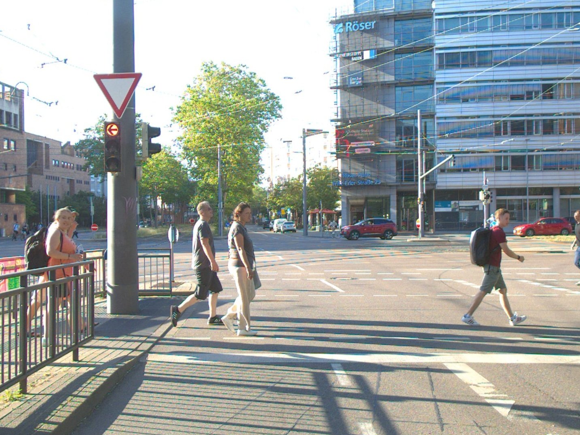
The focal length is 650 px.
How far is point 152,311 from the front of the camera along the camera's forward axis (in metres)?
11.4

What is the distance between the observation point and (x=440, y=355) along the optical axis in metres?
7.60

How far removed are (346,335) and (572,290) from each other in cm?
826

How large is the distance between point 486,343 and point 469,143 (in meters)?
58.2

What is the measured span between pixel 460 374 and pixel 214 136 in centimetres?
6937

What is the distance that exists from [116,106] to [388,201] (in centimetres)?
6490

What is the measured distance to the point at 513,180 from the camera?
63.5 meters

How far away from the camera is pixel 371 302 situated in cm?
1251

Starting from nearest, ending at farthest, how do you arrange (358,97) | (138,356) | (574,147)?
(138,356) < (574,147) < (358,97)

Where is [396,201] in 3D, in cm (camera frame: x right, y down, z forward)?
(1085, -155, 6674)

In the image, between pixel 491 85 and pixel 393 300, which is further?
pixel 491 85

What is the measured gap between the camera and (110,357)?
7140 millimetres

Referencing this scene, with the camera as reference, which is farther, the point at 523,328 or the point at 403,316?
the point at 403,316

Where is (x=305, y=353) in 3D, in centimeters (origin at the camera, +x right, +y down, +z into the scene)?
(18, 152, 763)

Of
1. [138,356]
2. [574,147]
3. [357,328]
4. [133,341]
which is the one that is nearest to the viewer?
[138,356]

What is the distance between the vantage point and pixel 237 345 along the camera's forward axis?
8218 millimetres

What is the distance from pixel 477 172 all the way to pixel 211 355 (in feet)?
196

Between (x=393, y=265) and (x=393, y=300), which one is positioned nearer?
(x=393, y=300)

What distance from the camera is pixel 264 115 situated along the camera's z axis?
7717 cm

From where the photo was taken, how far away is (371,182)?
65989mm

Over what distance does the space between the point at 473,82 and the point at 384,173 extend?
12.1 meters

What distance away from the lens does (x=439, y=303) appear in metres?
12.5

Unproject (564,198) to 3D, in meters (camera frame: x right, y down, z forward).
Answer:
(27.09, -1.79, 64.66)
